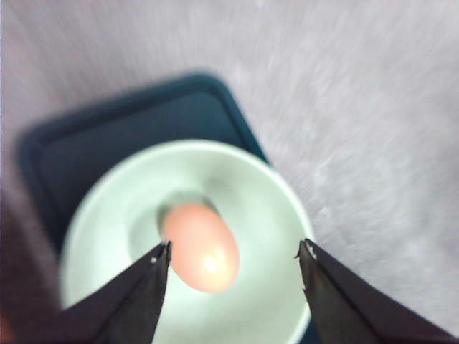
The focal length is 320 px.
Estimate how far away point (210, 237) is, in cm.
21.7
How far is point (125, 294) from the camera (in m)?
0.087
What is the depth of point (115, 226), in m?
0.194
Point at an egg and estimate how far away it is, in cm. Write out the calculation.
Position in the image: (204, 261)
Opposite edges: (189, 204), (214, 292)
Size in the image = √((214 − 189)² + (292 − 204)²) = 91 px
Real size ≈ 6.1 cm
Distance = focal length × real size / size in the image = 320 × 6.1 / 91 = 21.5 cm
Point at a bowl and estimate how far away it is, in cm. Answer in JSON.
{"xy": [113, 228], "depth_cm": 19.4}
